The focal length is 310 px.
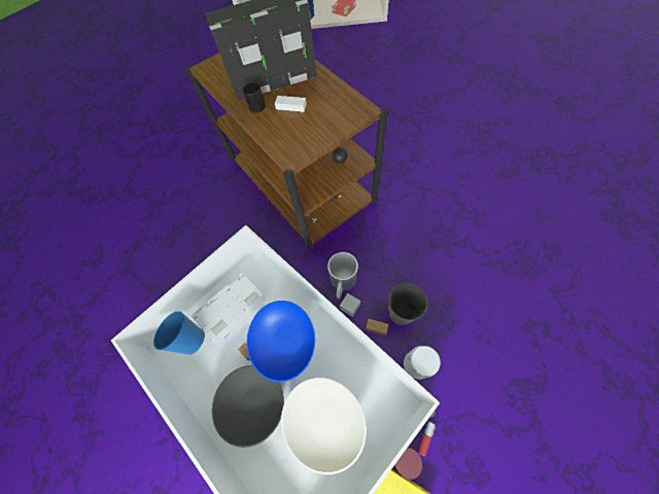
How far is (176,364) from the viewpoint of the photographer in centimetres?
78.0

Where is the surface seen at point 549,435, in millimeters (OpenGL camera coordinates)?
(473, -406, -664)

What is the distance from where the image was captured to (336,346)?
77.2cm

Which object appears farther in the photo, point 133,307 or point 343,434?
point 133,307

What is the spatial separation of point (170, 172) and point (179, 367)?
65.4 centimetres

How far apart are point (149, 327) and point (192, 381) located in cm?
16.9

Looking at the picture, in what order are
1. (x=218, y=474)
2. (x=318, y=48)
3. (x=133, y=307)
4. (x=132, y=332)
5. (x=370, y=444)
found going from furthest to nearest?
(x=318, y=48), (x=133, y=307), (x=132, y=332), (x=370, y=444), (x=218, y=474)

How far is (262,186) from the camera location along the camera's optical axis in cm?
99.2

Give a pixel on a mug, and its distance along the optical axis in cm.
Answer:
[343,270], 85.9 cm

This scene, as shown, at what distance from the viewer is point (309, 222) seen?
0.92 meters

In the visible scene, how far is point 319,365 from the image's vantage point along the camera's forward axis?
2.477 ft

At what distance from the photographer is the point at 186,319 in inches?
27.34

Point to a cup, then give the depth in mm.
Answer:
(407, 304), 803 mm

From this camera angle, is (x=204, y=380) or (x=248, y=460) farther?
(x=204, y=380)

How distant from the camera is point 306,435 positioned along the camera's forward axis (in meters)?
0.66

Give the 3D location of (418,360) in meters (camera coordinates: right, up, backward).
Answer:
(0.188, -0.240, -0.652)

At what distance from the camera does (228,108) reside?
69.6 centimetres

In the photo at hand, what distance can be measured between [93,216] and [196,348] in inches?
25.18

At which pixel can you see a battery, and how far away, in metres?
(426, 438), 0.662 metres

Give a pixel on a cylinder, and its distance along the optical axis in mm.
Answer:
[253, 98], 649 mm

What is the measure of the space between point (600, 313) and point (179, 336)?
3.282ft
